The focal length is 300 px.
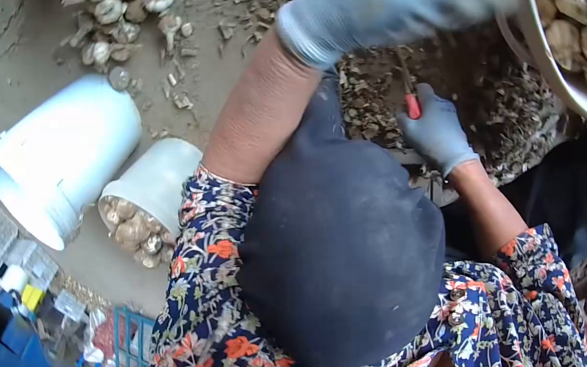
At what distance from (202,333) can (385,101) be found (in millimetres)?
499

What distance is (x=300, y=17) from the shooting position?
15.8 centimetres

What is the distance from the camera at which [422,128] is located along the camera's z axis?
1.116 feet

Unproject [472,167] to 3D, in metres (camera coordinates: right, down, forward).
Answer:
(0.210, -0.019, 0.306)

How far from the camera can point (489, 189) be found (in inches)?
11.84

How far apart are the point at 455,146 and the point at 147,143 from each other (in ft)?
2.32

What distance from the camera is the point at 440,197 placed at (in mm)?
557

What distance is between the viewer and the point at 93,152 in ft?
1.76

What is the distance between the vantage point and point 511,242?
0.28 meters

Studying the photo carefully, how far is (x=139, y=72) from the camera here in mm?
600

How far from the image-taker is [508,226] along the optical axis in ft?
0.92

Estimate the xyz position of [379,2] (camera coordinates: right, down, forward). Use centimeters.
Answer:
(4.4, -9.3, 12.8)

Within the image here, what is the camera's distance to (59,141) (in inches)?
18.50

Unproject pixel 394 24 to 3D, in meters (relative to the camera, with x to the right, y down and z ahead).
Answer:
(0.053, -0.084, 0.135)

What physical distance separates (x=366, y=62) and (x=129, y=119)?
57.2 cm

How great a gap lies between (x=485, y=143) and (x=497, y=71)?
14.8 centimetres

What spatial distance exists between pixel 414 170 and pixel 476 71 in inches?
10.18
